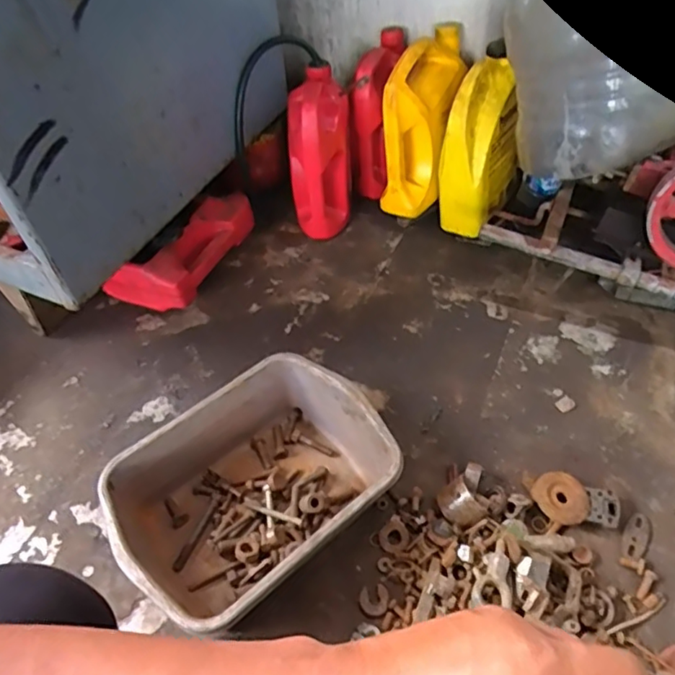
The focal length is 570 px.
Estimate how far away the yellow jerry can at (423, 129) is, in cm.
106.6
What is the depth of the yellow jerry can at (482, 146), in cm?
104.0
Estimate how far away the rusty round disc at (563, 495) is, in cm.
76.4
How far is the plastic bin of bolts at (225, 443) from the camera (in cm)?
76.9
